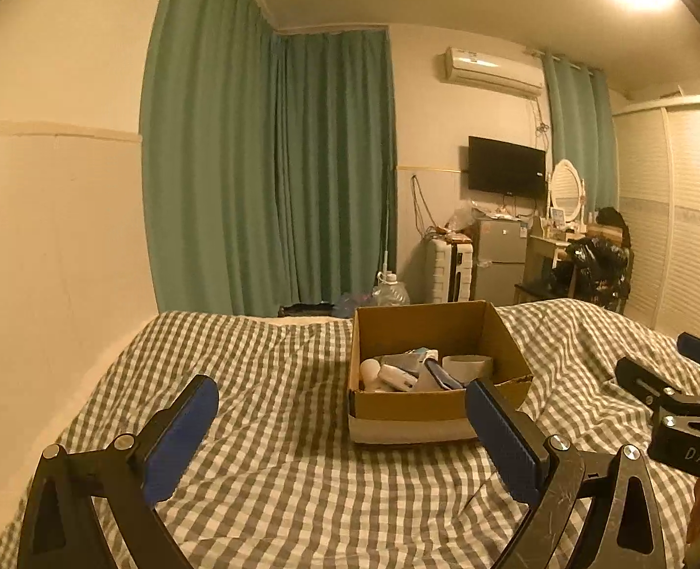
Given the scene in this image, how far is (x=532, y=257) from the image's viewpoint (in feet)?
6.790

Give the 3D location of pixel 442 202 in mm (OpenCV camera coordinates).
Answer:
(739, -650, 2258)

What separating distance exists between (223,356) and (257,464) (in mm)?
232

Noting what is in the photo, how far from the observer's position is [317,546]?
0.183 meters

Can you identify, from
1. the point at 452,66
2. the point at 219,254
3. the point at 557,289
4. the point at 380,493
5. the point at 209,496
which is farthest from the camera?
the point at 452,66

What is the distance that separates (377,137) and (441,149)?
52.2cm

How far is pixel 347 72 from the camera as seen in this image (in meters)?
2.041

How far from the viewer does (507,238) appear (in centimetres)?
192.5

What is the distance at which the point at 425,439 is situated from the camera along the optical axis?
326 millimetres

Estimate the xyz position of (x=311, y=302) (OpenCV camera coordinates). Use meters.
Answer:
(-0.326, 0.151, 2.567)

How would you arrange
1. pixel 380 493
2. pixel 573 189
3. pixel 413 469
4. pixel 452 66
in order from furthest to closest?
pixel 573 189 > pixel 452 66 > pixel 413 469 > pixel 380 493

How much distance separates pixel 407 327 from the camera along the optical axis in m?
0.479

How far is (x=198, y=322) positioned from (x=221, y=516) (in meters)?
0.399

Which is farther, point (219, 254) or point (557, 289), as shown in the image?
point (557, 289)

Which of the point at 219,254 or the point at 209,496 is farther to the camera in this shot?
the point at 219,254

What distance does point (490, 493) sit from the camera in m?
0.253

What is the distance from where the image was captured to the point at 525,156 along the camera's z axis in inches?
80.25

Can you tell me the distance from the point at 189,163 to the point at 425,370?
1190 millimetres

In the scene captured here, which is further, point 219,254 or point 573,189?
point 573,189

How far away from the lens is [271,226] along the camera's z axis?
223.5 cm

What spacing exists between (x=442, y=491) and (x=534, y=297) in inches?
64.86

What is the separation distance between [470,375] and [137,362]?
523 mm

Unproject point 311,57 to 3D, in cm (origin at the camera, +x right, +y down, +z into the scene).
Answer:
(-30.8, -194.2, 203.1)
